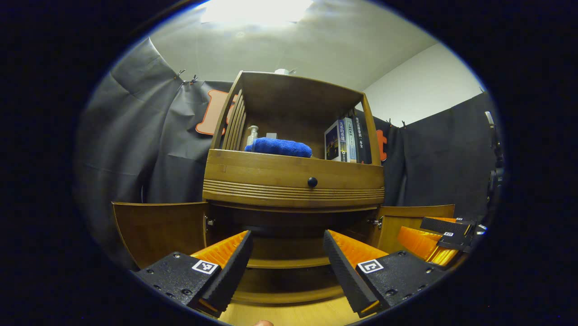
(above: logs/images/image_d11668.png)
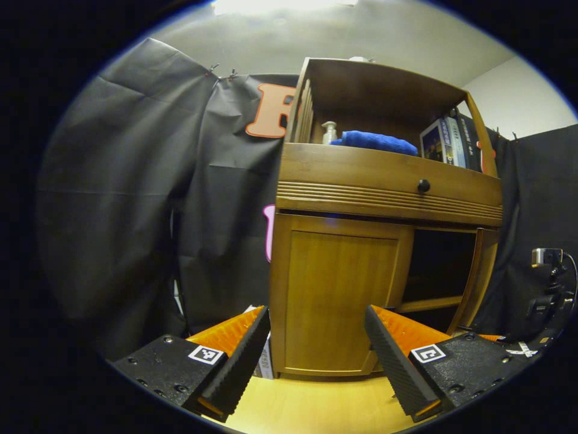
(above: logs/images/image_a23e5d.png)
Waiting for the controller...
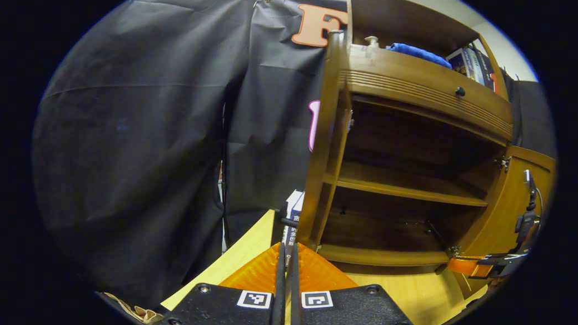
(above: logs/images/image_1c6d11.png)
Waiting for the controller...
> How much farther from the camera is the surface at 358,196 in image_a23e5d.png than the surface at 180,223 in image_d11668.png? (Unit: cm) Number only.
12.7
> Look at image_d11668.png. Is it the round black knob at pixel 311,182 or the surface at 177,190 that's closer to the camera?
round black knob at pixel 311,182
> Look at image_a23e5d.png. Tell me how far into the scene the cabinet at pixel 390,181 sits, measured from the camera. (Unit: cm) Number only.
31.9
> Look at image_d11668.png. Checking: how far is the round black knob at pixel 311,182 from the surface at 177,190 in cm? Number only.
63.0
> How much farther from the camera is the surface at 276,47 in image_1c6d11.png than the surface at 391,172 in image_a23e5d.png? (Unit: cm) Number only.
32.1
